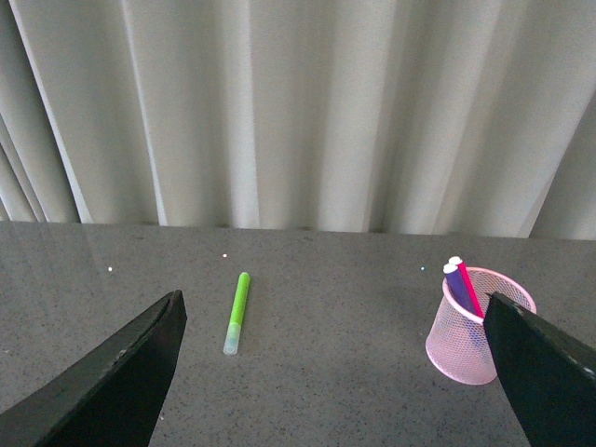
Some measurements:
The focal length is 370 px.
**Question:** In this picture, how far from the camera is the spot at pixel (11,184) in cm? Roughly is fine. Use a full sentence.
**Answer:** The camera is separated from the spot at pixel (11,184) by 61 cm.

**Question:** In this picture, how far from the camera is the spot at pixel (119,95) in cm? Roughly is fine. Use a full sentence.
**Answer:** The camera is separated from the spot at pixel (119,95) by 55 cm.

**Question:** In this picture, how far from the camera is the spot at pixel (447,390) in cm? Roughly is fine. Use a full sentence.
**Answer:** The camera is separated from the spot at pixel (447,390) by 40 cm.

